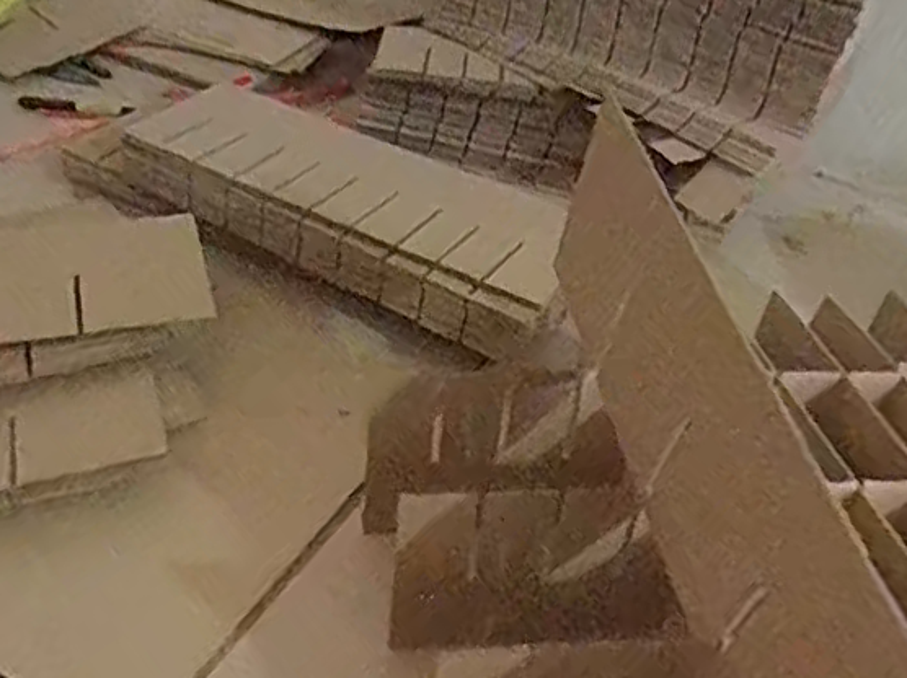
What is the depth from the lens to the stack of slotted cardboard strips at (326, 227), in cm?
68.4
